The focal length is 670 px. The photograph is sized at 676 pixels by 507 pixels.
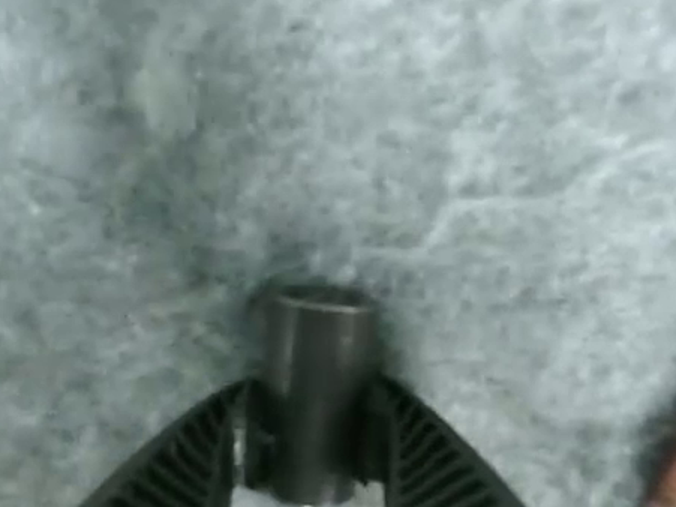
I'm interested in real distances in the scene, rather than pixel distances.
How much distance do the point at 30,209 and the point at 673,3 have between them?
0.372ft

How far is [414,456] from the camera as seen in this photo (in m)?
0.099

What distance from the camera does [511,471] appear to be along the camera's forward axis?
0.113 m

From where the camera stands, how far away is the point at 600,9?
0.341 feet

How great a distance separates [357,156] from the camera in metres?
0.113

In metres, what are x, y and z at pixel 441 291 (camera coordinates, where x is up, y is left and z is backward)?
(-0.006, -0.017, -0.113)

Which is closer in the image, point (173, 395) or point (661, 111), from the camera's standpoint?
point (661, 111)

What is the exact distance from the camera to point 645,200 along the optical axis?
0.105m

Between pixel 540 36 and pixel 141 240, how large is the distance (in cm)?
7.6

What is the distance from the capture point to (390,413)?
0.346ft

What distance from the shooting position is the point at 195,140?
11.9cm

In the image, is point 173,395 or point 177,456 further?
point 173,395

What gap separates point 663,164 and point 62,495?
0.404 feet

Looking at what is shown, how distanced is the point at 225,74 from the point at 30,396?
72 mm

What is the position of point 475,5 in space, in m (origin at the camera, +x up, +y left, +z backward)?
(0.039, -0.022, -0.108)

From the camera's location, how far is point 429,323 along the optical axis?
114 mm
